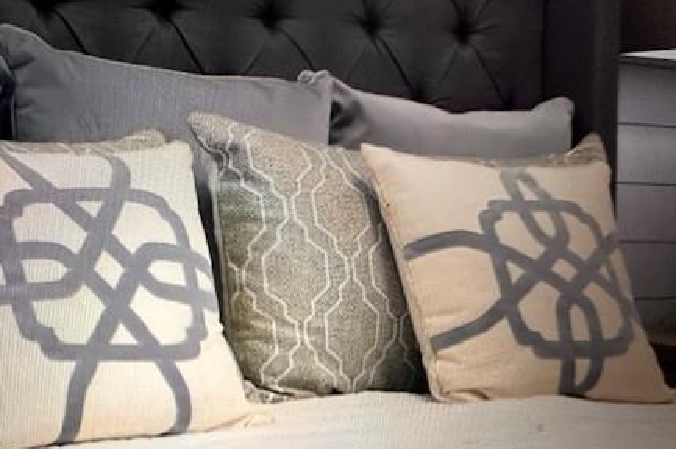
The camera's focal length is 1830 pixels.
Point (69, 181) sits 8.9 feet from the camera.
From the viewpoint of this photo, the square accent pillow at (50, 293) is 8.6 feet away.
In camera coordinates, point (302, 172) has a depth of 9.9 feet.
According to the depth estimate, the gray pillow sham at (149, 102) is 10.5 feet from the camera.
